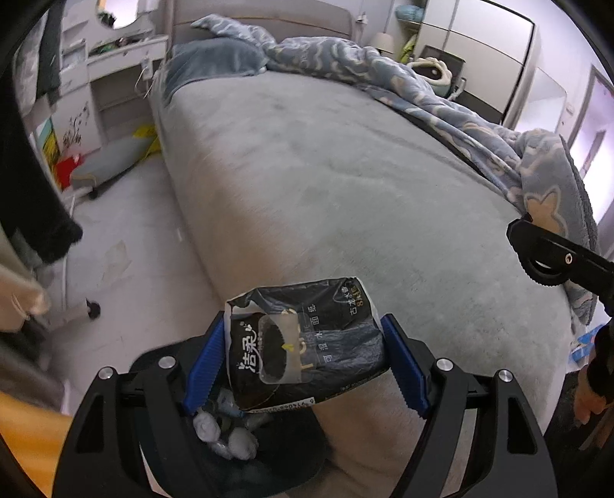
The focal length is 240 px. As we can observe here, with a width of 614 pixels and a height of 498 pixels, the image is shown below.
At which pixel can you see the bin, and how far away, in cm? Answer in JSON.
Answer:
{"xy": [230, 433], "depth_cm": 36.1}

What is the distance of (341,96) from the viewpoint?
580 mm

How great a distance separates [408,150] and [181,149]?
492 millimetres

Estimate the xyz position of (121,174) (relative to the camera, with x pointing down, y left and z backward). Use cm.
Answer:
(-38.0, 93.1, -87.5)

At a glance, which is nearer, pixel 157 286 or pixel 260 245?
pixel 260 245

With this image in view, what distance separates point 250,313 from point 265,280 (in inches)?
4.91

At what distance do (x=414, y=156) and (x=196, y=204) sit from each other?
398 mm

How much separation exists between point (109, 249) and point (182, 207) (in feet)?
1.155

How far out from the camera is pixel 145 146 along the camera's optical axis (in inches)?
38.14

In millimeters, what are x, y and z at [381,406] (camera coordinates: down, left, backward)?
(113, -54, -136)

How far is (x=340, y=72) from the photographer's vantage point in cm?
76.6

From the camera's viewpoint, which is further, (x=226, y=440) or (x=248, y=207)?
(x=226, y=440)

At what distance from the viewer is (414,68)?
4.659 ft

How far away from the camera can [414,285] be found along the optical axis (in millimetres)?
174

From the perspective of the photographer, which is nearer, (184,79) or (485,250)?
(485,250)

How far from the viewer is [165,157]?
0.722 metres

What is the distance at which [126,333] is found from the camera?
469 millimetres

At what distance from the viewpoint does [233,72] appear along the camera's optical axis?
66.9 centimetres

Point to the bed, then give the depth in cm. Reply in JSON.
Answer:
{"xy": [345, 172], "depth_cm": 26.8}

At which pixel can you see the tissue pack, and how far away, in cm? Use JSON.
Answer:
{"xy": [303, 345], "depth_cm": 9.3}
